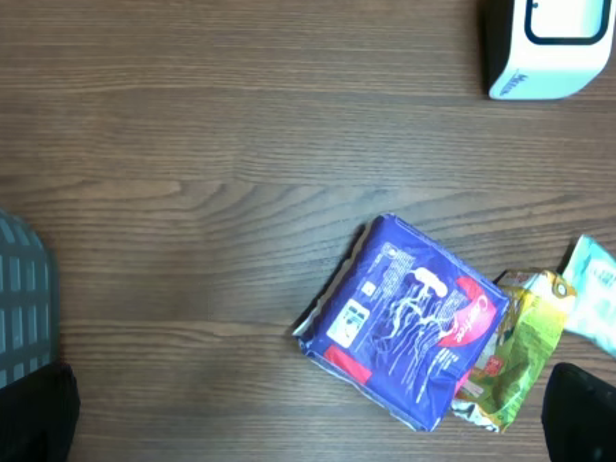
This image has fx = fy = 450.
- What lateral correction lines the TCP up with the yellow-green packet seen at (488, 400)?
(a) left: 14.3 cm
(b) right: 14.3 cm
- b
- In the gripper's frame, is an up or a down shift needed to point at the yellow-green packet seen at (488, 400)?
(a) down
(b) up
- a
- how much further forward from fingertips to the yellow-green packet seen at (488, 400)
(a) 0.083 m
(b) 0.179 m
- b
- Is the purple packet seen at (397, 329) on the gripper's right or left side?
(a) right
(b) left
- a
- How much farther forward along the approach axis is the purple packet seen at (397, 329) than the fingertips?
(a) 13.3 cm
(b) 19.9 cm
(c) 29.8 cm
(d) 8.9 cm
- b
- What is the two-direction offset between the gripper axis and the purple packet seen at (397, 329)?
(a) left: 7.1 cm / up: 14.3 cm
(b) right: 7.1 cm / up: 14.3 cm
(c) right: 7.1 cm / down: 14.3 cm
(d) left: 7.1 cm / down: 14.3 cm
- c
